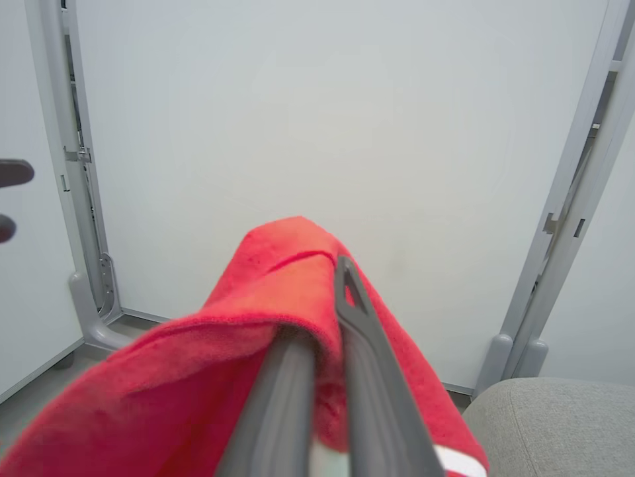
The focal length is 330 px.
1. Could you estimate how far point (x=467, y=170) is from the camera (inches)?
~23.2 inches
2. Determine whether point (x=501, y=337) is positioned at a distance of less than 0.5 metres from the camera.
Nope
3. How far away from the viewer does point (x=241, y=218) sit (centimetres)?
~73.2 centimetres
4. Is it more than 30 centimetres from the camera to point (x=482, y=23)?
Yep
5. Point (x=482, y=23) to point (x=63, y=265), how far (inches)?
~36.8 inches
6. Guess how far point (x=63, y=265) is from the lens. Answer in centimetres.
~70.0 centimetres
